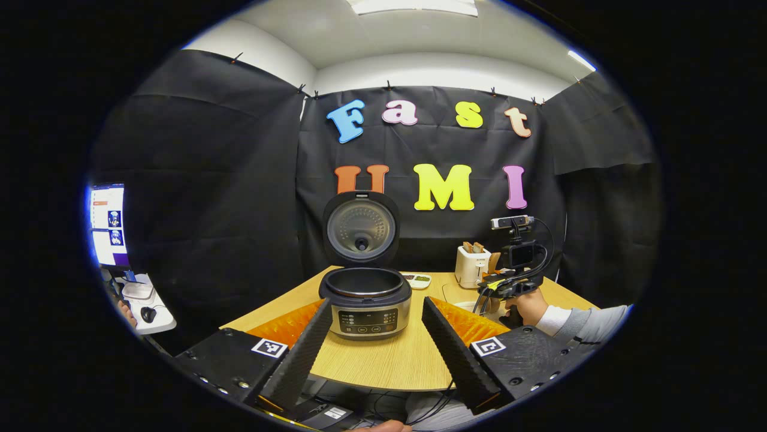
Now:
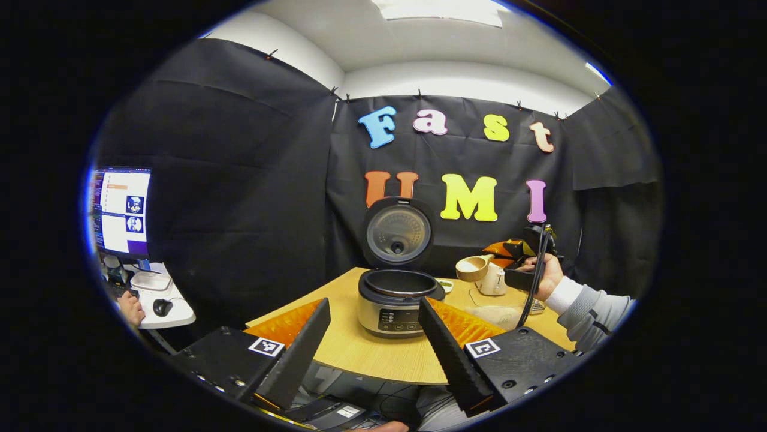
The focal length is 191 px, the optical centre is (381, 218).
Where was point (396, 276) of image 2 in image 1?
[360, 275]
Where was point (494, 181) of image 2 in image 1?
[468, 169]
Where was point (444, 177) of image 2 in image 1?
[416, 168]
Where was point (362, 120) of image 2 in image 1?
[330, 115]
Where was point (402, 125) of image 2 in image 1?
[371, 117]
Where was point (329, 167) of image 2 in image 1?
[299, 166]
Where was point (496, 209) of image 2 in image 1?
[472, 197]
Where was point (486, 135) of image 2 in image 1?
[459, 123]
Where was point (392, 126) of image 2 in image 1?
[360, 119]
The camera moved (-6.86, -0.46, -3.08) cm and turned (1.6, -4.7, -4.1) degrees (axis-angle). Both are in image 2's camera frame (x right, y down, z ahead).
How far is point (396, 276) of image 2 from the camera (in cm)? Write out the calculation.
Match in image 1: (360, 275)
Lens distortion: too large to triangulate
Estimated depth ≈ 51.4 cm
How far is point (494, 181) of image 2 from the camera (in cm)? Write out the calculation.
Match in image 1: (468, 169)
Lens distortion: too large to triangulate
Estimated depth ≈ 102.3 cm
